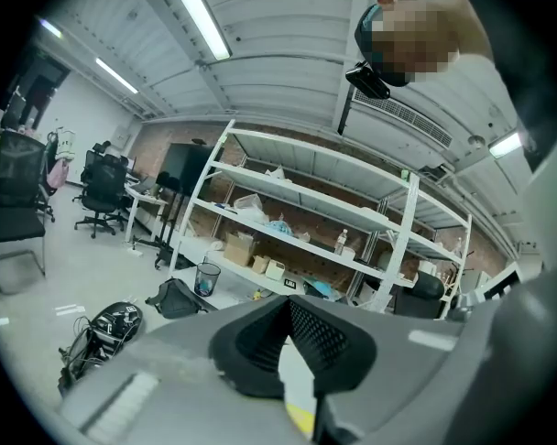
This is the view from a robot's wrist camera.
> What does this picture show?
A wide-angle view of an office or workshop with a white shelving rack, black chairs, bags on the floor, a person at the upper right and a dark gripper in the foreground.
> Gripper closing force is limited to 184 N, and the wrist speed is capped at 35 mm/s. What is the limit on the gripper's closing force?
184 N
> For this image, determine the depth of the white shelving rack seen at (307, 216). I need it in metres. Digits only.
1.64
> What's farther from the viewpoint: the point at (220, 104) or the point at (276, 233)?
point at (220, 104)
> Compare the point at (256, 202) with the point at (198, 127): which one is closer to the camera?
point at (256, 202)
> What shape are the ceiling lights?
Long, narrow rectangles
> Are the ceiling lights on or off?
On
